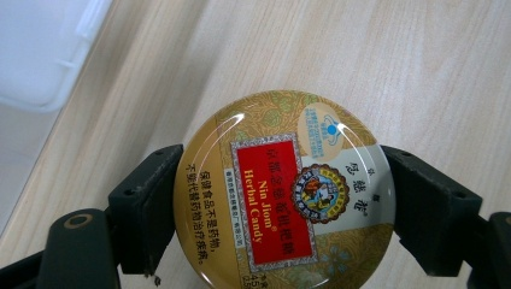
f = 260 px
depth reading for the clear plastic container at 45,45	73 mm
